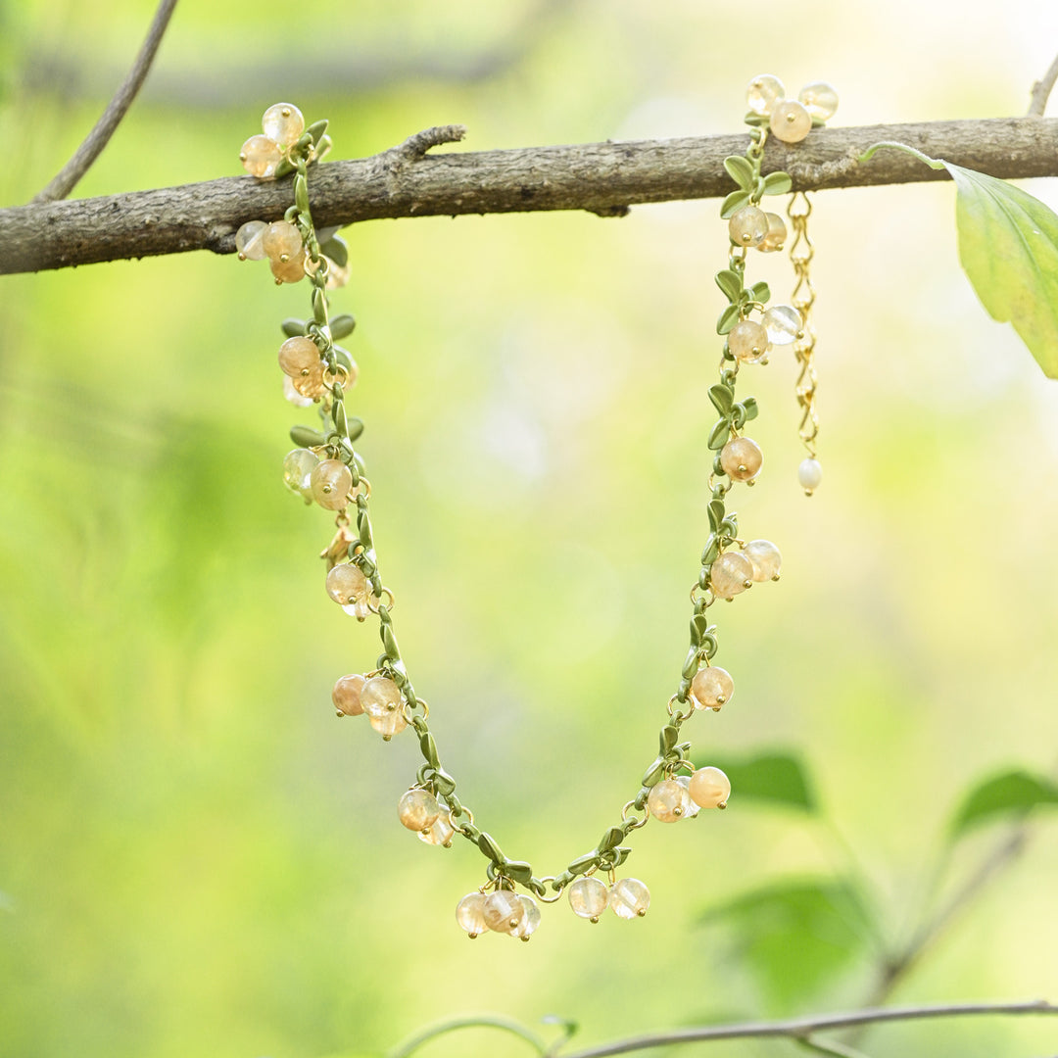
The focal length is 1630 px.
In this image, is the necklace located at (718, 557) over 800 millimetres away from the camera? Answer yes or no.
no
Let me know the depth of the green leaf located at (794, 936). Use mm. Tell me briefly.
It's 438 millimetres away.
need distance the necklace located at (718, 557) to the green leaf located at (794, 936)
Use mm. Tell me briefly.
I'd say 156 millimetres.
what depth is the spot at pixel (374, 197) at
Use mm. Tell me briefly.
Approximately 303 millimetres.
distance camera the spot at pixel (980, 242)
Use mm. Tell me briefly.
It's about 275 millimetres away.
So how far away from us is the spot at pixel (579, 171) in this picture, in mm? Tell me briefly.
Estimated at 298 millimetres.
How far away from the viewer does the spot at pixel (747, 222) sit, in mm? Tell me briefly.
The camera is 307 millimetres from the spot at pixel (747, 222).
